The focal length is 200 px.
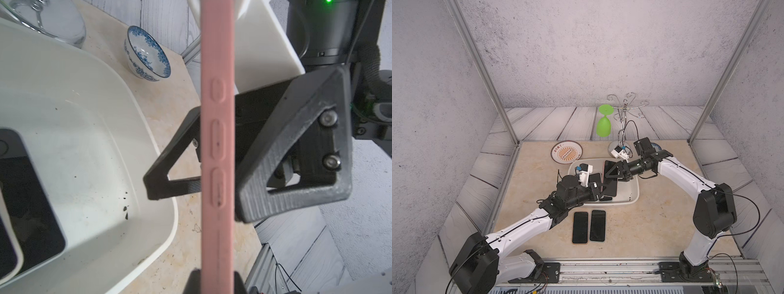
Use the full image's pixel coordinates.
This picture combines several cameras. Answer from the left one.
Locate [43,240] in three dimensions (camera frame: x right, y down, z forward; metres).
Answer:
(-0.165, 0.096, 0.220)

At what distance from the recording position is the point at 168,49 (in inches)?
27.63

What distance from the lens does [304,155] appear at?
100mm

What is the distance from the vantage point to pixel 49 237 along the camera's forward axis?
8.88 inches

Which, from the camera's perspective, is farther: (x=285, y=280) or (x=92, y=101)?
(x=285, y=280)

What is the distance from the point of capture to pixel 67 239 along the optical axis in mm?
238

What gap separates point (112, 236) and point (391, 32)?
74.7 centimetres

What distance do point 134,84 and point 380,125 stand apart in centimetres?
44.6

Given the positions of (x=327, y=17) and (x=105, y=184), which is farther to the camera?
(x=105, y=184)

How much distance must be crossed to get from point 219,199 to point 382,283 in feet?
1.288

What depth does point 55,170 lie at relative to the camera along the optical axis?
26.7cm

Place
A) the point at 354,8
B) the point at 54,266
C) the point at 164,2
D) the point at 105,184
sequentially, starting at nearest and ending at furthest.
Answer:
the point at 354,8 → the point at 54,266 → the point at 105,184 → the point at 164,2

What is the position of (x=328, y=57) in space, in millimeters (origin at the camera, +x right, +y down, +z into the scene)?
(104, -65, 154)

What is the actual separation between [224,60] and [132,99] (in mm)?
280

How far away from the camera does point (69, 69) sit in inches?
11.61

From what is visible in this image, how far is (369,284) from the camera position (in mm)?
284

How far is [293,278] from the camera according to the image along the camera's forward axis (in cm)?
65.4
